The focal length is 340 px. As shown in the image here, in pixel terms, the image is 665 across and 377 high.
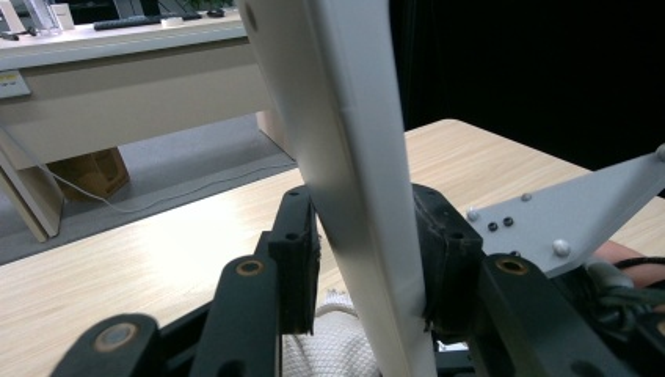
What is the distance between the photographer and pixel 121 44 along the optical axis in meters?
1.25

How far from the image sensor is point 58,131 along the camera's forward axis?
130.8cm

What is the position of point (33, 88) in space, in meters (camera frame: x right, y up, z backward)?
(-1.063, 0.358, -1.203)

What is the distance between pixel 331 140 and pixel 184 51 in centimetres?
156.0

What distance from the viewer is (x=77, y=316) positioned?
331 millimetres

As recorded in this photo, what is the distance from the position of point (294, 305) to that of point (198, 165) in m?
2.04

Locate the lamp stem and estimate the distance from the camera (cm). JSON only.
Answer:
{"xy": [356, 181], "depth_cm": 5.9}

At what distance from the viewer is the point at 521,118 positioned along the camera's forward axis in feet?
3.87

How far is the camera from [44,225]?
142.7 centimetres

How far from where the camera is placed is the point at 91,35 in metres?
1.30

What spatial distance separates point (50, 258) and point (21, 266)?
2.9cm

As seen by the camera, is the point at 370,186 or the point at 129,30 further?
the point at 129,30

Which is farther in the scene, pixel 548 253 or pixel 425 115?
pixel 425 115

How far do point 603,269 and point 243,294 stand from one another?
0.14 meters

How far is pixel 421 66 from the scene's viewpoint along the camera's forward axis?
148.2 cm

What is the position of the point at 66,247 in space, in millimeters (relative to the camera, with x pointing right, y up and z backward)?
(-330, -72, -419)

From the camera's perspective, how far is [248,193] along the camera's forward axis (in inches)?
19.64

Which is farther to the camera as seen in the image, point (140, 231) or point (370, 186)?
point (140, 231)
